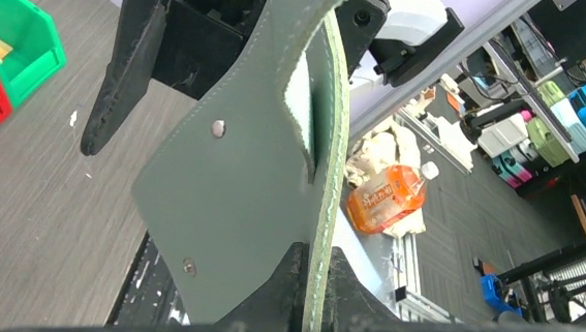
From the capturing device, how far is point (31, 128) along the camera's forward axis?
581 millimetres

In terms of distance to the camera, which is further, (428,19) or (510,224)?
(510,224)

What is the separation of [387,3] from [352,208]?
0.741 m

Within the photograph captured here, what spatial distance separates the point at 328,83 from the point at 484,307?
3601 millimetres

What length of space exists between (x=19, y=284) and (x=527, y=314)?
3911 mm

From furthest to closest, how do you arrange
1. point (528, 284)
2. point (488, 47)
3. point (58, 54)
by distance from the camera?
1. point (528, 284)
2. point (488, 47)
3. point (58, 54)

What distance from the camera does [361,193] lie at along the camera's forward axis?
3.040ft

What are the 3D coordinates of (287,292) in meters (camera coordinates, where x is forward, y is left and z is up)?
(0.094, 0.001, -0.027)

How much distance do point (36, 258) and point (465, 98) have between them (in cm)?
125.4

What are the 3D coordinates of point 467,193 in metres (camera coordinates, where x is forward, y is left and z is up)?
(4.276, -1.718, -0.274)

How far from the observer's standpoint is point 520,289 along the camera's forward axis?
12.661ft

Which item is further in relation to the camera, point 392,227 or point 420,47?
point 392,227

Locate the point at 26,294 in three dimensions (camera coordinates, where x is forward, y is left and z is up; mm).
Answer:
(472, 277, -134)

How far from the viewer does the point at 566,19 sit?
0.855 meters

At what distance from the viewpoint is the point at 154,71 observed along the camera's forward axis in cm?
25.8

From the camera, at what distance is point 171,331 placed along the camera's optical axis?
34mm

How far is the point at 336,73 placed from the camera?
0.113 m

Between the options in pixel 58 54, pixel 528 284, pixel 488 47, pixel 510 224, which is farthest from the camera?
pixel 510 224

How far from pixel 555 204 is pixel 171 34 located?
658.0 centimetres

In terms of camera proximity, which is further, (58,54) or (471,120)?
(471,120)

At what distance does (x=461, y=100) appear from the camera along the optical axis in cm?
139.2

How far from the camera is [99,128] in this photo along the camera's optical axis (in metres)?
0.198

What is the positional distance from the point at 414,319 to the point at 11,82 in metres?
0.802
